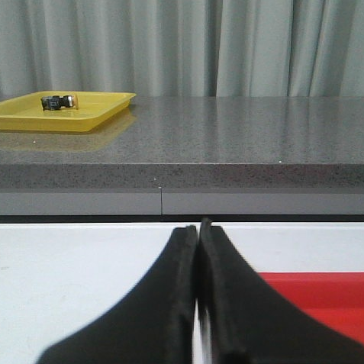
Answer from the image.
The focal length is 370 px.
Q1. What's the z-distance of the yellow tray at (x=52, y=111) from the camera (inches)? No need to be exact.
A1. 36

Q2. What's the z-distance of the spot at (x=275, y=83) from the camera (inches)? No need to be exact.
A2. 42

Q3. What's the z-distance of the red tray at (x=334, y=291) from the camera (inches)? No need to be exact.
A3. 15

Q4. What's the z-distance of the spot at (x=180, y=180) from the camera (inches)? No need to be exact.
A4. 22

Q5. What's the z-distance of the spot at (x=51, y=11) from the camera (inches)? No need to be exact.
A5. 41

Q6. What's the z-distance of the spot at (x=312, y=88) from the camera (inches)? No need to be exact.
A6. 43

